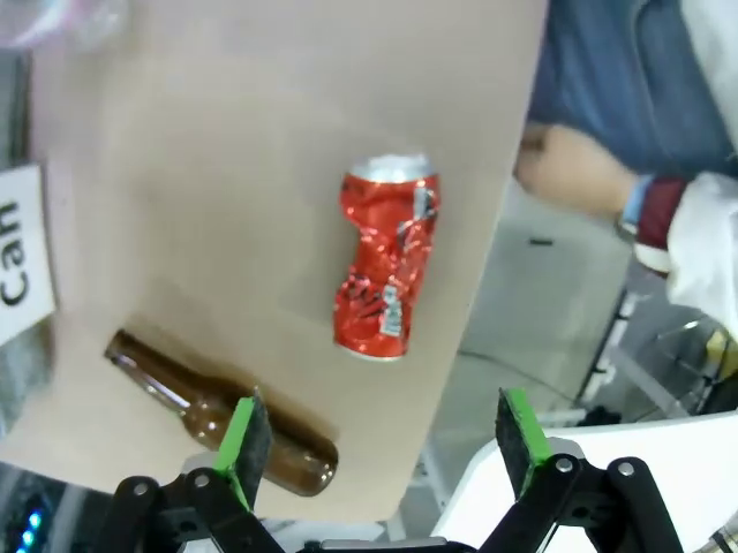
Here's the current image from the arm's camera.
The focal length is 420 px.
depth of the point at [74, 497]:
106.2 cm
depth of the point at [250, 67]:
22.7 cm
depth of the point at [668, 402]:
108.8 cm
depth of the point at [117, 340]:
24.9 cm
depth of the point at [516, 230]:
129.7 cm
